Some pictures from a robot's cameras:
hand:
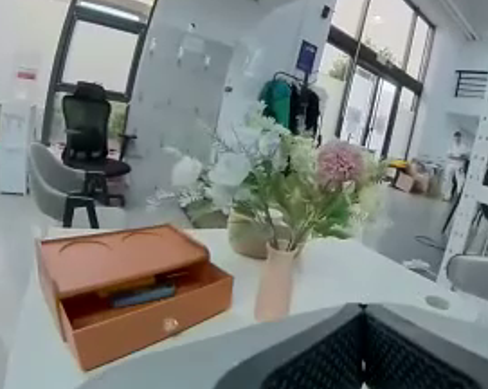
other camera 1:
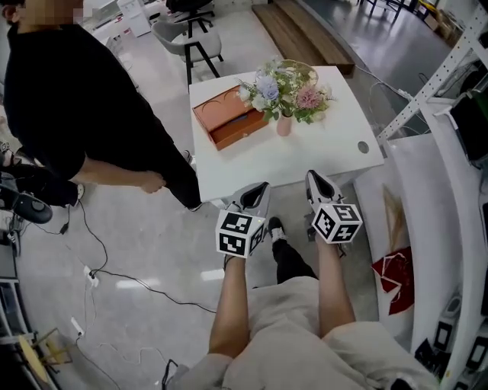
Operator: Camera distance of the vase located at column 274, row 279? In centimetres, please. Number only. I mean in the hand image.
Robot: 41.8
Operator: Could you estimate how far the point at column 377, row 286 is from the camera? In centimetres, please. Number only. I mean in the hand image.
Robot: 55.6
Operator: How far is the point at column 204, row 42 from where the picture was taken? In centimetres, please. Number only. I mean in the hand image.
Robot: 295.3
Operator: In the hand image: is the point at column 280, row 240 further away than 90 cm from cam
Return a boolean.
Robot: false
